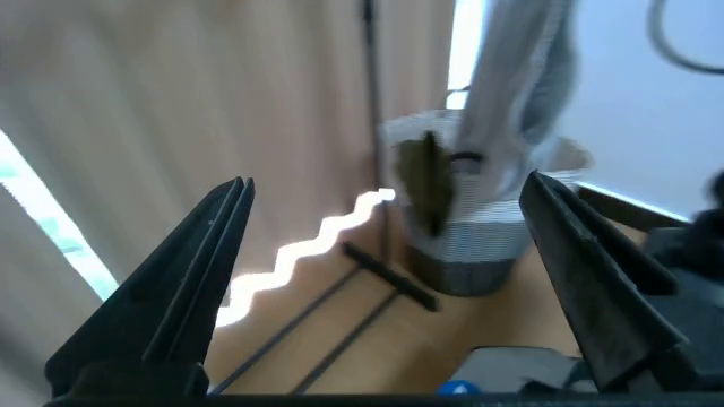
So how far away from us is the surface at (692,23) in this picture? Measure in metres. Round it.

~0.99 meters

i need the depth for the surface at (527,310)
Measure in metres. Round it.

~1.06 meters

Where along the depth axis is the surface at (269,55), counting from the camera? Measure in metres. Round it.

~0.93 meters

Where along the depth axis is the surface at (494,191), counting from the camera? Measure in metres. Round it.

~0.83 meters

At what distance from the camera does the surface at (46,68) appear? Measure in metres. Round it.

~0.64 meters

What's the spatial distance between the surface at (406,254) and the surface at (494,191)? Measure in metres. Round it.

~0.44 meters

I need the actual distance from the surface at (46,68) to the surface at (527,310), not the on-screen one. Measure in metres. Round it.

~1.25 meters

